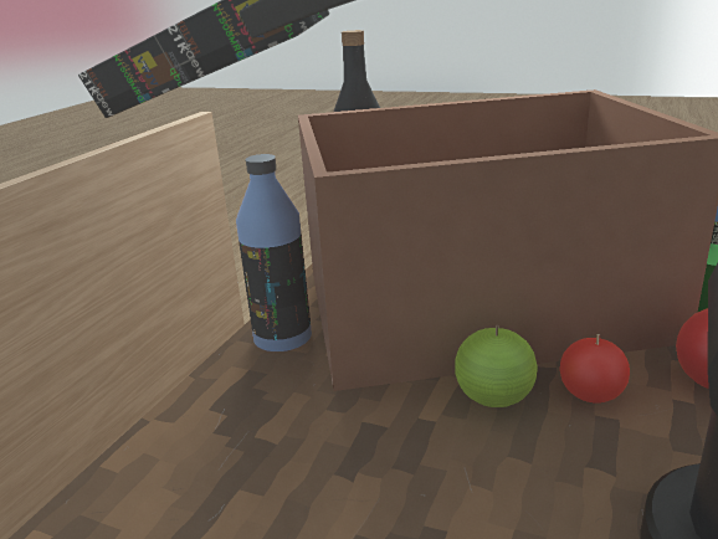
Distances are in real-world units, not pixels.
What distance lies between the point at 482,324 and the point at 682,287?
208 millimetres

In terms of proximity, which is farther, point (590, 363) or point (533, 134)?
point (533, 134)

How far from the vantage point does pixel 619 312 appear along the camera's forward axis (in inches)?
25.26

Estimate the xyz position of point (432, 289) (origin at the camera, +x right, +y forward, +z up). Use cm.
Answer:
(7.0, 60.0, -1.9)

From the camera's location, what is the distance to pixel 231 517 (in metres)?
0.495

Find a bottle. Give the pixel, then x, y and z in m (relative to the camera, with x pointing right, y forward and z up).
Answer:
[272, 260], at (-0.089, 0.656, 0.010)

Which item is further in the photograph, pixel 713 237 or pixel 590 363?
pixel 713 237

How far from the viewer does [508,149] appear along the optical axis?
2.675 ft

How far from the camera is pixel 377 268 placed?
1.911 feet

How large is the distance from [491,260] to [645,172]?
0.525 feet

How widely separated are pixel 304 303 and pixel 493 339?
0.731 feet

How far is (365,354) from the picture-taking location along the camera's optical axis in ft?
2.033

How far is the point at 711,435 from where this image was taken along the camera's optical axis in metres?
0.392

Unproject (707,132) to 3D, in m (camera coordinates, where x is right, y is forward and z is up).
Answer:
(0.327, 0.596, 0.129)

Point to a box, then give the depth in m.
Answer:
(190, 49), 0.428 m

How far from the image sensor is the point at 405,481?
518mm

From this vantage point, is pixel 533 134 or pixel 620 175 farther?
pixel 533 134

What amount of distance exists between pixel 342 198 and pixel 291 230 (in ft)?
0.399

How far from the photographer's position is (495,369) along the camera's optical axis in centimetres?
55.8
